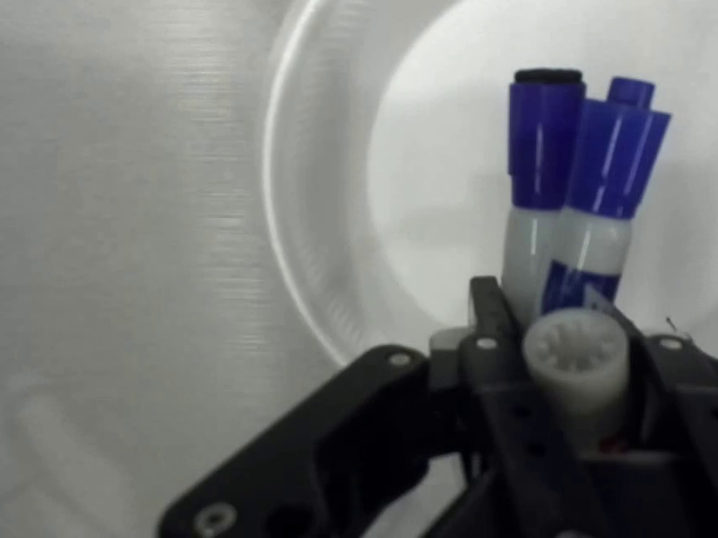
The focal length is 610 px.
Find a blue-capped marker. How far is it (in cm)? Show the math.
Location: (621, 129)
Edges: (567, 191), (636, 208)
Apparent span = √((636 − 567)² + (208 − 191)²) = 71 px
Actual span ≈ 1.5 cm
Distance from the camera = focal length × actual span ÷ apparent span = 610 × 1.5 ÷ 71 = 12.9 cm
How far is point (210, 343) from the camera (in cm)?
26.6
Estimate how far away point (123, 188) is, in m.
0.238
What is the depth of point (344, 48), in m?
0.192
